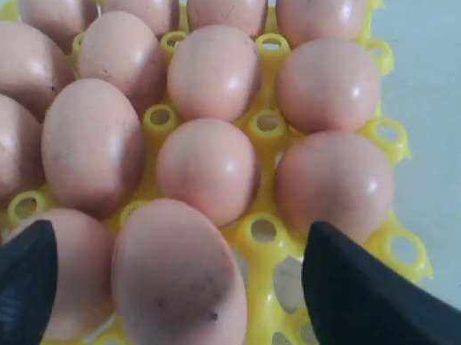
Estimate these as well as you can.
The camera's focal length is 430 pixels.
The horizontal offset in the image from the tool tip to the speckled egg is 0.002 meters left.
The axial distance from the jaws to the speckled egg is 0.006 meters.
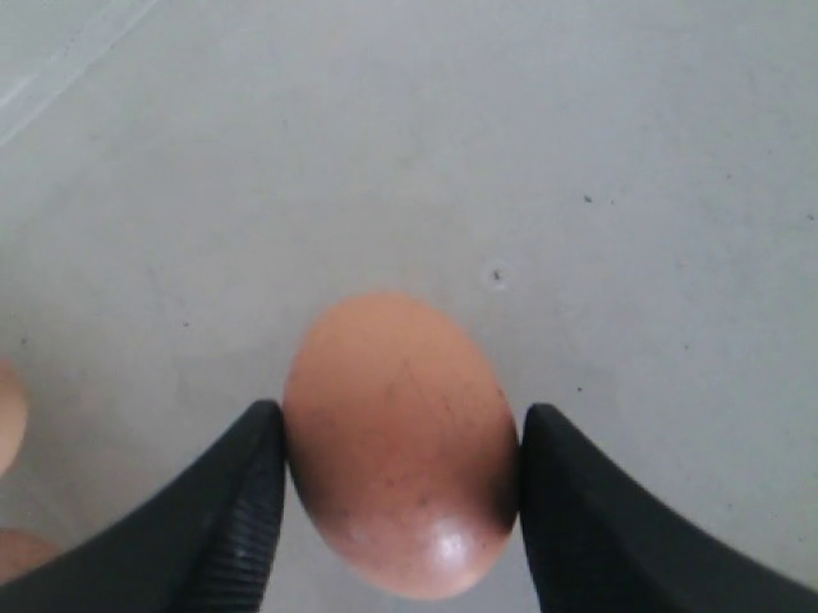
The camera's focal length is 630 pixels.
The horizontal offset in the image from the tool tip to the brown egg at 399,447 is 0.001 meters left.
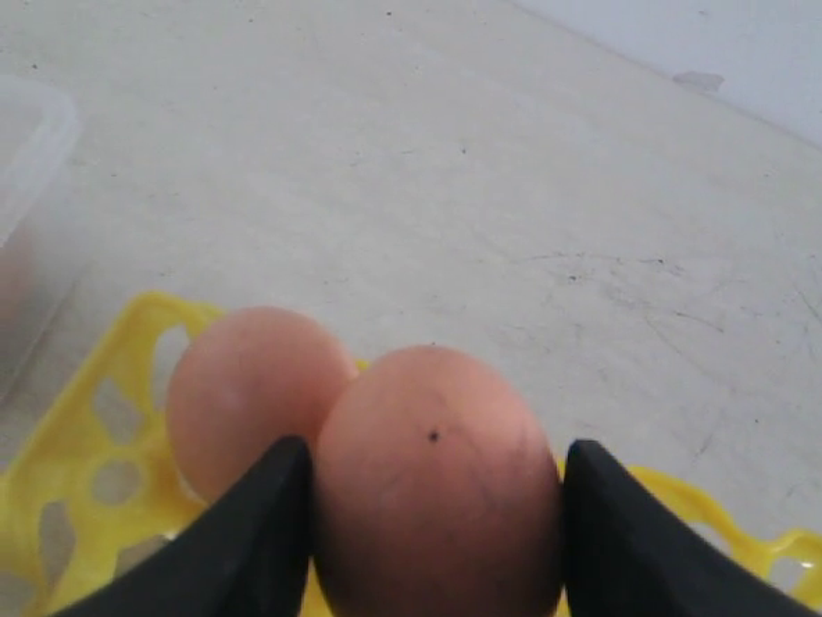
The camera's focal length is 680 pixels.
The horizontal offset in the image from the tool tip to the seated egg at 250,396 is 0.037 meters left.
